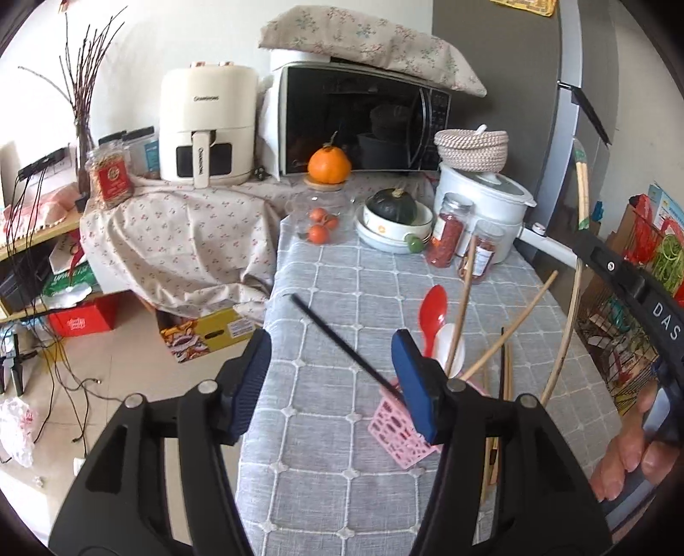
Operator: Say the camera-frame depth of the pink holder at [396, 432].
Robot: Depth: 200 millimeters.
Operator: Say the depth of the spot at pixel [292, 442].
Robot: Depth: 232 millimeters.
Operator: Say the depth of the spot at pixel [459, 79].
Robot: Depth: 481 millimeters.
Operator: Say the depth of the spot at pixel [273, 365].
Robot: Depth: 311 millimeters.
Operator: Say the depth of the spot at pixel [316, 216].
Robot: Depth: 523 millimeters.
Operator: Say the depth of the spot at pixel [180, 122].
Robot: Depth: 418 millimeters.
